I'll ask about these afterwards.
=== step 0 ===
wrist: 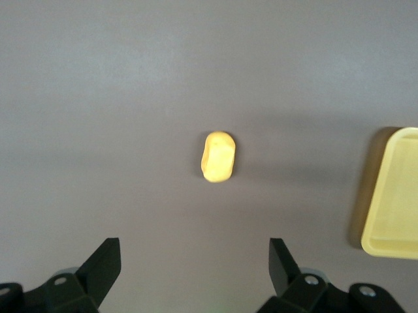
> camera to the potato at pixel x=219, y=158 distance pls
41.7 cm.
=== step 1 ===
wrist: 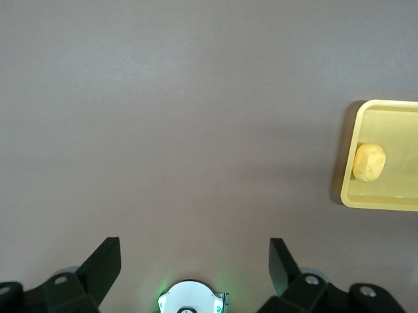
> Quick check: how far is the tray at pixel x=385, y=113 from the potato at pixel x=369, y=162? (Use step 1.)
12.2 cm.
